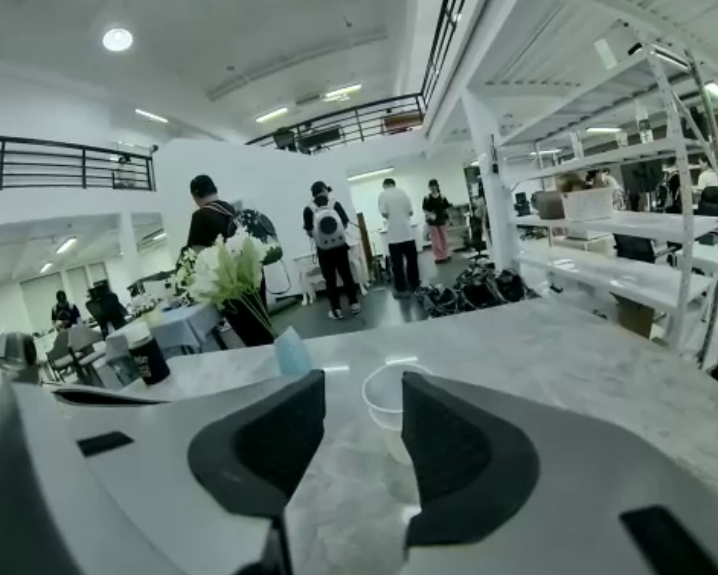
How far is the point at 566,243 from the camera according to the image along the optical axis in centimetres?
213.0

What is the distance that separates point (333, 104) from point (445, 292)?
5122mm

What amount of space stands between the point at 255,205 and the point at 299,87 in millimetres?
3496

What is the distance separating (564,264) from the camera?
1.72 meters

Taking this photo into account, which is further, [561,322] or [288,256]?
[288,256]

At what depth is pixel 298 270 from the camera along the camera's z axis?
11.325 ft

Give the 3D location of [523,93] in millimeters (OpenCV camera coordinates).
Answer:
(2324, -2658, 2127)

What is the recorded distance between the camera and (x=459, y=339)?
0.45 metres

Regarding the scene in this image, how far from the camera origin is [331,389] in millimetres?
400

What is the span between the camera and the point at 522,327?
1.363 feet

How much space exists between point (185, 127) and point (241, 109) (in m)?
1.44

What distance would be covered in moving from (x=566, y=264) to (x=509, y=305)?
1.98 meters

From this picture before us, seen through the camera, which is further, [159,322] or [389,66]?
[389,66]

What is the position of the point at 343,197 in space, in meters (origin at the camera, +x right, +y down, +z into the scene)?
(-0.249, -1.436, 3.503)

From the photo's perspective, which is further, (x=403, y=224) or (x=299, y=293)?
(x=299, y=293)

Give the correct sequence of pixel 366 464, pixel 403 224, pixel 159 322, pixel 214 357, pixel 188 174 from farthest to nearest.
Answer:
pixel 188 174 → pixel 403 224 → pixel 159 322 → pixel 214 357 → pixel 366 464

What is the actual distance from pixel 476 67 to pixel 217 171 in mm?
3876

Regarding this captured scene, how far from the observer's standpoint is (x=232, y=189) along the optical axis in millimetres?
3190

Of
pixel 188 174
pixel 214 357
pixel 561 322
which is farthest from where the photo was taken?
pixel 188 174

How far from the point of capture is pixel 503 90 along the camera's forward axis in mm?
2118

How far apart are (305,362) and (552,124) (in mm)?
2514

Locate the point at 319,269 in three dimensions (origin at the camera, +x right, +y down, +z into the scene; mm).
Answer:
(-599, -270, 3444)

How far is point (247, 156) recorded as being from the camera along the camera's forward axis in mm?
3096
